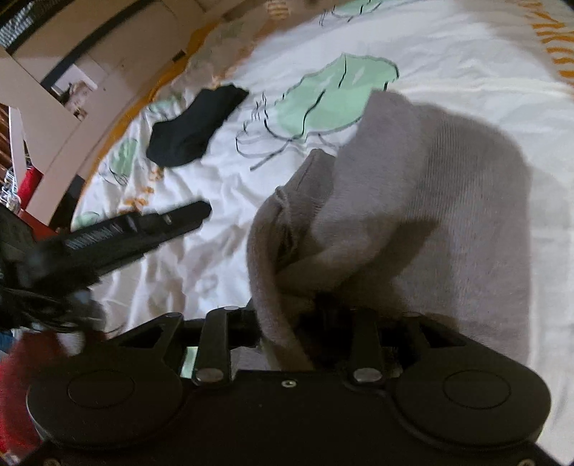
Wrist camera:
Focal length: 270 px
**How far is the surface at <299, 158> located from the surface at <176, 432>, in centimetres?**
31.0 cm

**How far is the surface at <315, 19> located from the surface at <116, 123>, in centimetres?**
80.1 cm

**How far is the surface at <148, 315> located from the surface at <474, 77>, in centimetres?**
50.3 cm

